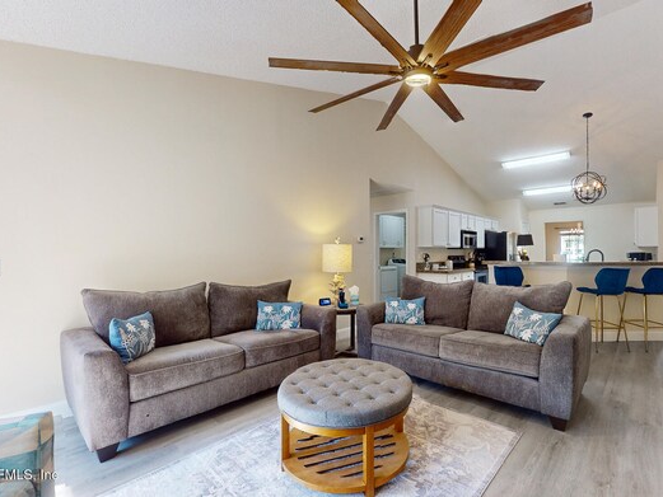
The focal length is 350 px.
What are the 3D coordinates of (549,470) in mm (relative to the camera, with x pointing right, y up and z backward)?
(1222, -1247, -1928)

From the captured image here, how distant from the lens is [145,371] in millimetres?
2284

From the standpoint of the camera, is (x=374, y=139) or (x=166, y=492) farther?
(x=374, y=139)

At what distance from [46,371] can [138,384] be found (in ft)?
3.59

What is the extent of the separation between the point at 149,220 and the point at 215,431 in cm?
192

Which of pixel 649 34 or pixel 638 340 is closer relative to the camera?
pixel 649 34

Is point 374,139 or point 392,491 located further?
point 374,139

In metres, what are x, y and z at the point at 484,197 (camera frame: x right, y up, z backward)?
(3.82, 1.28, -8.61)

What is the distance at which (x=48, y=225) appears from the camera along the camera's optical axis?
9.01 feet

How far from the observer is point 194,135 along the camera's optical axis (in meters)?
3.50

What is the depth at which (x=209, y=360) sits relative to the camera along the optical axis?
8.45 feet

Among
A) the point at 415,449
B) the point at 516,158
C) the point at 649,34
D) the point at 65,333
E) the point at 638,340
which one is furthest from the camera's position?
the point at 516,158

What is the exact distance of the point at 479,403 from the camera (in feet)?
9.19

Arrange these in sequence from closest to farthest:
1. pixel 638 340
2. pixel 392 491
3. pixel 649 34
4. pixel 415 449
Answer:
pixel 392 491 < pixel 415 449 < pixel 649 34 < pixel 638 340

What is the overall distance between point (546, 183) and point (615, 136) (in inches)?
80.3

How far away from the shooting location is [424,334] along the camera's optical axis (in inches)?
121

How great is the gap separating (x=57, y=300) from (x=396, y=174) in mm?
4704

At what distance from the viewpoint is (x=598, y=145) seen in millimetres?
5584

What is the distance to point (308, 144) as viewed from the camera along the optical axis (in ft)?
14.7

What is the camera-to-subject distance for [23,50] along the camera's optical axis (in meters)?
2.66

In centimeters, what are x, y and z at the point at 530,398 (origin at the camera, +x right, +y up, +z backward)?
(143, -108, -248)

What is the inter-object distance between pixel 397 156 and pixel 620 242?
621 cm

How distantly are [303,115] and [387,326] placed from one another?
9.14 feet
